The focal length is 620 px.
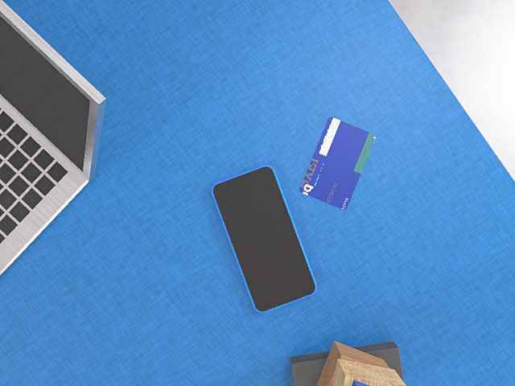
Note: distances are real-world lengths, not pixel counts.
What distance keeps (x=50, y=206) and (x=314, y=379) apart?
326 mm

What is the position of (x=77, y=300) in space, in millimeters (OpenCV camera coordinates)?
(-191, 114, 660)

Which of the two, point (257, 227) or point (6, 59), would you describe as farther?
point (257, 227)

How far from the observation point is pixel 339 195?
658 millimetres

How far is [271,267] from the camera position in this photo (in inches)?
25.63

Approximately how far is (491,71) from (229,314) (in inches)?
41.09

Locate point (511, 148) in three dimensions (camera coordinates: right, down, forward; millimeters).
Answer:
(586, -103, 1436)

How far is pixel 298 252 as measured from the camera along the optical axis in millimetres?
651

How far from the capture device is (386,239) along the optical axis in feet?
2.16

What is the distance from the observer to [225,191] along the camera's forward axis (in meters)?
0.65

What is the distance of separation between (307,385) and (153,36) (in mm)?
396

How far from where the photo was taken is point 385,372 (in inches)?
22.12

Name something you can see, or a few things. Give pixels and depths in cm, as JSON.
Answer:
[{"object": "phone", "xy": [264, 239], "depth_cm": 65.1}]

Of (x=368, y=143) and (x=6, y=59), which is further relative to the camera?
(x=368, y=143)

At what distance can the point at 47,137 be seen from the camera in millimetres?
636

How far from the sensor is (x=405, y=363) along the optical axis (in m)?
0.66

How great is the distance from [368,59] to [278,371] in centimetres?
34.5
